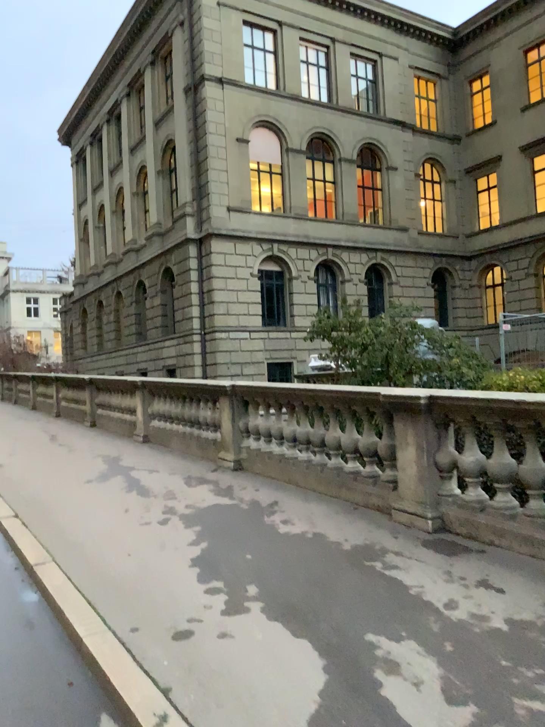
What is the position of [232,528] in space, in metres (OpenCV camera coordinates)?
(-0.31, 1.37, 4.82)

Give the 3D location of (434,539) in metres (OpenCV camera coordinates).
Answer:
(1.17, 1.32, 4.34)

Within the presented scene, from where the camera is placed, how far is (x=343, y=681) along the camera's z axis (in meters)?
2.62

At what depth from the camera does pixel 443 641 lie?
290cm

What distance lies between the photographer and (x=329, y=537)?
14.8 ft

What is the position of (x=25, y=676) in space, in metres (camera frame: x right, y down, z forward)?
(-1.19, 1.55, 2.92)

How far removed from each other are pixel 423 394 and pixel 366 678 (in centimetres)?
242

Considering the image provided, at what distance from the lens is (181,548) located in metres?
4.42

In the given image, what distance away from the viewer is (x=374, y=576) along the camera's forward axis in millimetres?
3734

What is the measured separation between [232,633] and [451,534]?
201cm

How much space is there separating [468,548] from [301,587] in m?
1.29

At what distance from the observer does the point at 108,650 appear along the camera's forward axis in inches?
118

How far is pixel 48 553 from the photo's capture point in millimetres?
4523

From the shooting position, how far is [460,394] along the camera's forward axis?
173 inches

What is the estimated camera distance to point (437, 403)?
4.61m

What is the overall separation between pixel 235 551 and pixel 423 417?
1750 mm
